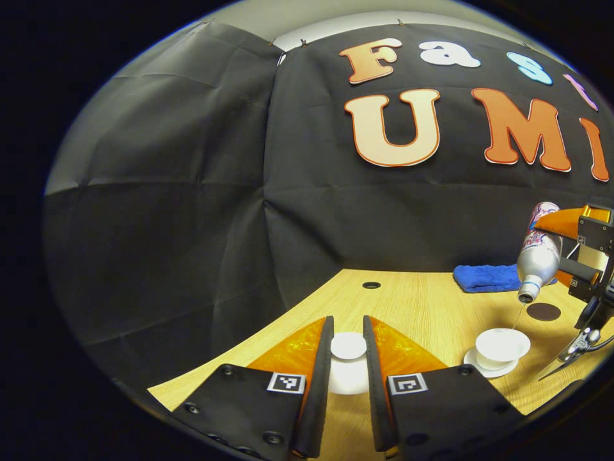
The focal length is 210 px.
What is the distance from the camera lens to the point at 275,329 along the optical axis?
0.352 m

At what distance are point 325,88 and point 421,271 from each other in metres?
0.882

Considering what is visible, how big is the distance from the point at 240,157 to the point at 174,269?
420 mm

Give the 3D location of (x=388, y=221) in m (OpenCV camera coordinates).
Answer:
(0.265, -0.036, 0.630)

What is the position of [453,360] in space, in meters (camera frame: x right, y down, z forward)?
(0.201, 0.221, 0.183)

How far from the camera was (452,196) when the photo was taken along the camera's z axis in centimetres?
49.8

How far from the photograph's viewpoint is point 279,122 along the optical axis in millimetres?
704

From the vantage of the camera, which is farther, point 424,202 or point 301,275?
point 301,275

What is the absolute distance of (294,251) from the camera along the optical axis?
2.524 feet

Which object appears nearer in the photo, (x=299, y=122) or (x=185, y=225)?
(x=185, y=225)

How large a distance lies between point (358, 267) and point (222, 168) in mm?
597

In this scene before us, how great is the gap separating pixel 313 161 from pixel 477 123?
0.594 meters

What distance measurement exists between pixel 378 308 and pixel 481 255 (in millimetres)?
413

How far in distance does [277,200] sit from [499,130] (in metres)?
0.807

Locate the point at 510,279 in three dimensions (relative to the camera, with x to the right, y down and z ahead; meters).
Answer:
(0.538, 0.153, 0.331)

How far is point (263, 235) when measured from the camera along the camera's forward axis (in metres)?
0.728

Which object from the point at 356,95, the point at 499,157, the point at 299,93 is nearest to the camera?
the point at 499,157

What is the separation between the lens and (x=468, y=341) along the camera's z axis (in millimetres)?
214

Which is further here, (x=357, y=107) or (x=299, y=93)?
(x=299, y=93)

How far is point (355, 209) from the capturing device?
0.681m

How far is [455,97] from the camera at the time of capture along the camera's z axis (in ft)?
1.270

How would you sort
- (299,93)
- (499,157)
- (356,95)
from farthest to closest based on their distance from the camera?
(299,93) > (356,95) > (499,157)

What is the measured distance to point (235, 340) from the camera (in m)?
0.521
